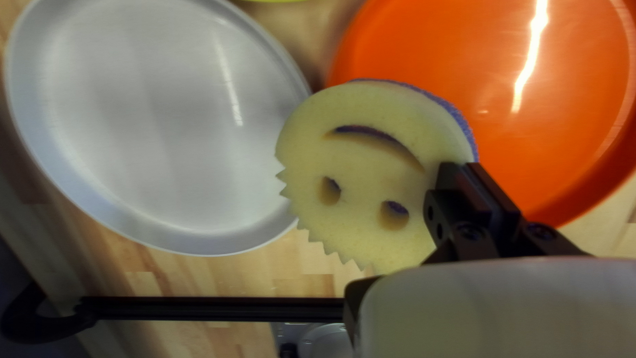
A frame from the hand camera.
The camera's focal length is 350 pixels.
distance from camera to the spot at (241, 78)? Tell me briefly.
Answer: Looks like 27.7cm.
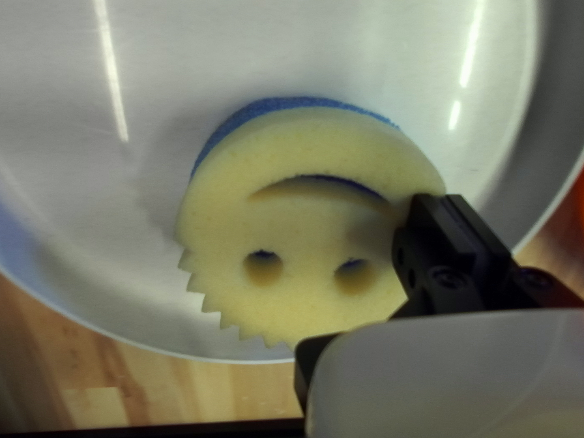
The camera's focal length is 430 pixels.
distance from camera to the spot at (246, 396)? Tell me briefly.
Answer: Looks like 27.6cm.
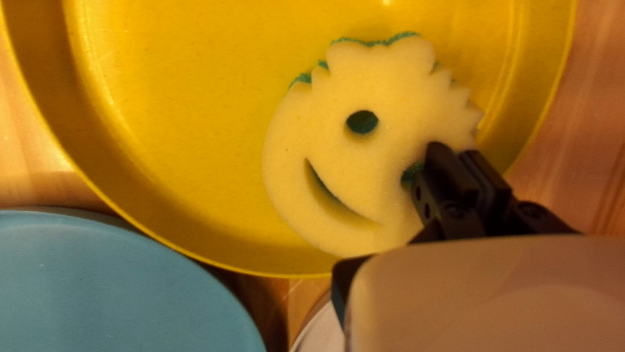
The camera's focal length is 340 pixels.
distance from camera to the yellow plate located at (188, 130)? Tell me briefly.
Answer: Looks like 18.2cm.
